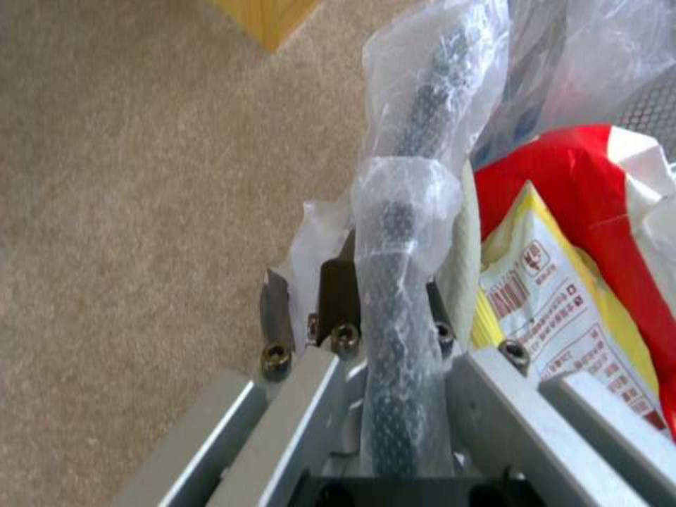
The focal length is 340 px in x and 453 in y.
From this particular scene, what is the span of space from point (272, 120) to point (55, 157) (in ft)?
0.871

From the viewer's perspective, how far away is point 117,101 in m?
0.454

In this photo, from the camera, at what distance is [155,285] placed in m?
0.383

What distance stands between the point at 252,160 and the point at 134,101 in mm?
173

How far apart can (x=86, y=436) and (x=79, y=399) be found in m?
0.029

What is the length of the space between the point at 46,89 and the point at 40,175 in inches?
4.03

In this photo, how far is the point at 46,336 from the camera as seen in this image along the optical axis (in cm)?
35.1

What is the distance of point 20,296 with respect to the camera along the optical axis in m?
0.361

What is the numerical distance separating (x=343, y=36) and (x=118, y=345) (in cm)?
44.8

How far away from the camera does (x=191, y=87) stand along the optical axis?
478mm

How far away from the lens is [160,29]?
0.505m

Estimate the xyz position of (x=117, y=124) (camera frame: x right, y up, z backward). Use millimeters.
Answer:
(-285, 127, -443)

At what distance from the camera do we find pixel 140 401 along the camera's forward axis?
0.342 meters

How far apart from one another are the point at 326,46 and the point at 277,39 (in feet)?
0.250

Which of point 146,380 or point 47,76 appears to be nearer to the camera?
point 146,380

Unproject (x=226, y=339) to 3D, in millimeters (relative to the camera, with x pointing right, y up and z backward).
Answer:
(-120, -67, -374)

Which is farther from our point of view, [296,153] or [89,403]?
[296,153]

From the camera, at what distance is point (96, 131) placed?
436 mm

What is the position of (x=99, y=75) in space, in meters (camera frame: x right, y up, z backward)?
(-0.323, 0.184, -0.465)

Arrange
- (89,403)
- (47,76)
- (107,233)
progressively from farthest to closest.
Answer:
1. (47,76)
2. (107,233)
3. (89,403)

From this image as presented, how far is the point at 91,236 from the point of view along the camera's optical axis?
39.1 centimetres

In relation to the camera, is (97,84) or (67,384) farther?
(97,84)

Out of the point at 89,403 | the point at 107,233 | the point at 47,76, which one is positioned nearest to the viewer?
the point at 89,403
